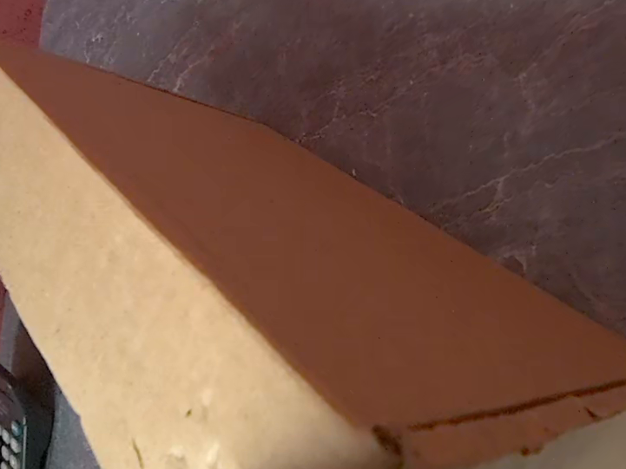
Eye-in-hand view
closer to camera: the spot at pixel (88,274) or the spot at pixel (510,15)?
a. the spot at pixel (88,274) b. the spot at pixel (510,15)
a
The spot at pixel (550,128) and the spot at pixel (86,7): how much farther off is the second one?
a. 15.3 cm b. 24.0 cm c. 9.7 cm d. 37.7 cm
d
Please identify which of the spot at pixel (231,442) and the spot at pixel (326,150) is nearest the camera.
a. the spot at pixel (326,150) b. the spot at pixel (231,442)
b
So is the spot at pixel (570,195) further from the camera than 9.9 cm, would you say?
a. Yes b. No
a
